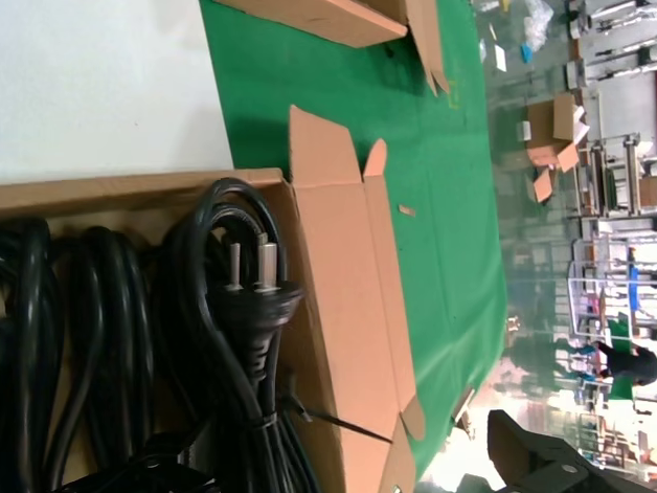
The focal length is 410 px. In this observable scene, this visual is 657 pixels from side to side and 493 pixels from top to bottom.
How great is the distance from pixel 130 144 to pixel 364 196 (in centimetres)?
21.9

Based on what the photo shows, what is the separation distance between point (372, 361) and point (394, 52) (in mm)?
330

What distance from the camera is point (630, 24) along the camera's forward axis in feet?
16.444

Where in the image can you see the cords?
[111, 342]

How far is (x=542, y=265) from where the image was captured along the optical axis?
4223 millimetres

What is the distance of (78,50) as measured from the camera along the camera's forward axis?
0.177 meters

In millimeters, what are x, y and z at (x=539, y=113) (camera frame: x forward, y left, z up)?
(3634, -1887, 1189)

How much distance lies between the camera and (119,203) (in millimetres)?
163

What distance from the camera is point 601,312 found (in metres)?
5.185

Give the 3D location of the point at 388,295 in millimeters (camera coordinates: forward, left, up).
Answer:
(400, -59, -48)

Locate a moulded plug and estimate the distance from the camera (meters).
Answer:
(257, 299), 0.147 meters

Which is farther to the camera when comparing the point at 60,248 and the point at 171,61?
the point at 171,61

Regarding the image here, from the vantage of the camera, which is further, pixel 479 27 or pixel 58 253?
pixel 479 27

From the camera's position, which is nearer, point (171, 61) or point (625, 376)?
point (171, 61)

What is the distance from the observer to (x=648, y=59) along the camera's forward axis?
16.259 feet

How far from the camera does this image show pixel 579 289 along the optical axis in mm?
5353

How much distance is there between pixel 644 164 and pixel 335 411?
20.652 ft

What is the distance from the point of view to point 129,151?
0.194 m

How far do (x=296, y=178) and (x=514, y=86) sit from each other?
391.9cm
